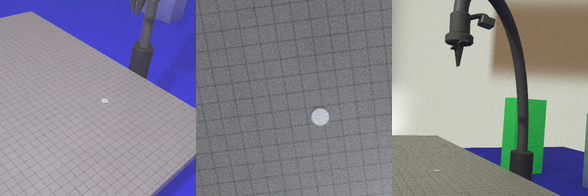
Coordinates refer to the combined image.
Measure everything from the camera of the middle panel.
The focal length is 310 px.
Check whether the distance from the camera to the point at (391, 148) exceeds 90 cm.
no
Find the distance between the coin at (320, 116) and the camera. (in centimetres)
about 42.6 cm
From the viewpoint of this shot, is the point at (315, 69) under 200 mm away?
no
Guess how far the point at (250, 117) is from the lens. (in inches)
about 17.3 in
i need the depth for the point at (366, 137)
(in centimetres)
about 42.5 cm
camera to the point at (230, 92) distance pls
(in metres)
about 0.437 m
